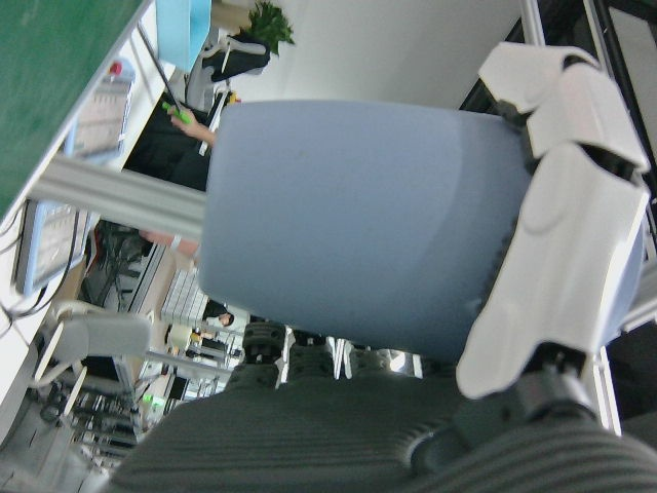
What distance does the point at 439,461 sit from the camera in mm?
75

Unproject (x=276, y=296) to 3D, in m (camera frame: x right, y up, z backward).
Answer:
(-0.014, -0.012, -0.128)

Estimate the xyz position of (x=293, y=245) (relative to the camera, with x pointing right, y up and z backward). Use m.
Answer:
(-0.009, 0.001, -0.118)

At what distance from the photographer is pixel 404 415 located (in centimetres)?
9.4

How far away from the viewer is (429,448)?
0.078 meters

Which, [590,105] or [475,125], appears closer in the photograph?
[590,105]

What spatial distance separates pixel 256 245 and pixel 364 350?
3.14 inches

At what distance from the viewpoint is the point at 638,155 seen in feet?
0.259

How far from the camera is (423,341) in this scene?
12.7 cm

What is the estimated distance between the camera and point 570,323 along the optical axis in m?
0.073

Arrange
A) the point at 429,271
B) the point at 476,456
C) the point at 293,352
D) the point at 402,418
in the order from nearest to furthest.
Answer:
the point at 476,456 < the point at 402,418 < the point at 429,271 < the point at 293,352

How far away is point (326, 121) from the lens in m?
0.117

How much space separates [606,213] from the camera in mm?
76

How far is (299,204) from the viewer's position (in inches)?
4.54

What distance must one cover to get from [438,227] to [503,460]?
5.8cm

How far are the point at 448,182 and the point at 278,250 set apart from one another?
44mm

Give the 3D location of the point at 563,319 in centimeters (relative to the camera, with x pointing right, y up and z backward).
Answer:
(3.6, -1.1, -7.3)

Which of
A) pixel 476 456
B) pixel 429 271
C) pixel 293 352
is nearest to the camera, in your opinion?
pixel 476 456

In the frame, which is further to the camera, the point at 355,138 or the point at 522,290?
the point at 355,138

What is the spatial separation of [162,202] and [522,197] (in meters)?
0.591

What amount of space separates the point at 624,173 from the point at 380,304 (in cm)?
6.0

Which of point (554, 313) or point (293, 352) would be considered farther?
point (293, 352)

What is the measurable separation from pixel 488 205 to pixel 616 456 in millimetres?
61
